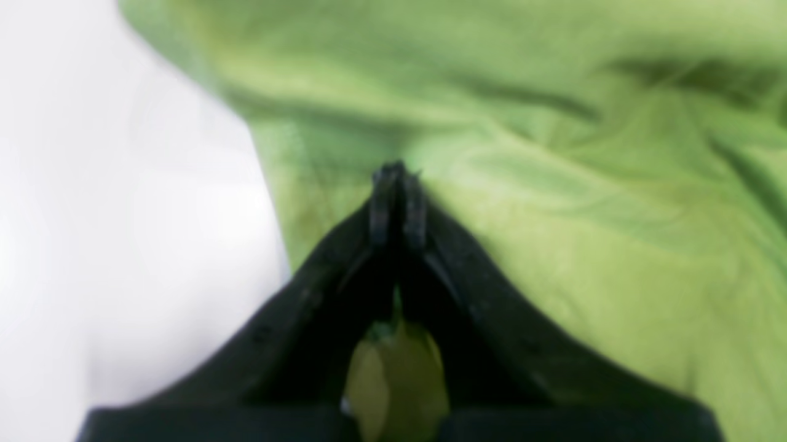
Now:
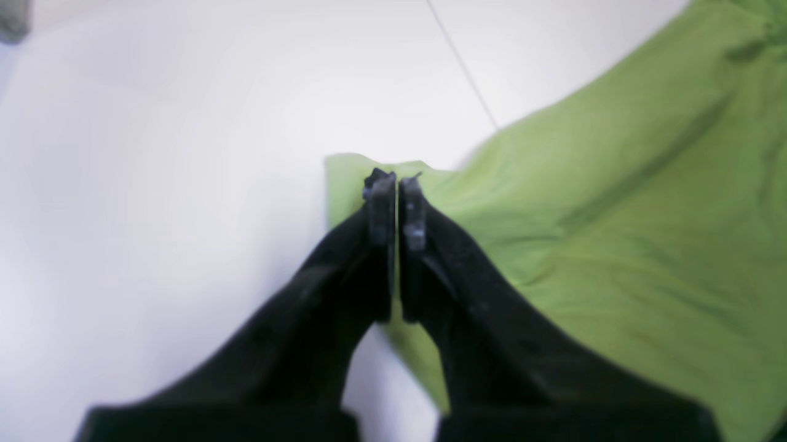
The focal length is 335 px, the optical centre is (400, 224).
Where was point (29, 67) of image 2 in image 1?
out of view
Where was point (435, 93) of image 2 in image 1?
out of view
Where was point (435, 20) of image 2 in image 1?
out of view
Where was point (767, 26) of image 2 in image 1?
out of view
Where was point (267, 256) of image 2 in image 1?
[128, 224]
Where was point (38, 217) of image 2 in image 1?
out of view
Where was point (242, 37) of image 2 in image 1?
out of view
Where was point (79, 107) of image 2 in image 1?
out of view
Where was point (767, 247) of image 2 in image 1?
out of view
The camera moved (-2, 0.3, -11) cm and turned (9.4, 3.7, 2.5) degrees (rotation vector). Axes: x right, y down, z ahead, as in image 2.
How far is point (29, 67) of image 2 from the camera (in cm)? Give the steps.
Same point in image 1: out of view, so can't triangulate
Depth by eye ≈ 25.3 cm
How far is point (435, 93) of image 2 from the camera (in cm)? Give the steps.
Same point in image 1: out of view, so can't triangulate
Depth by eye ≈ 25.1 cm
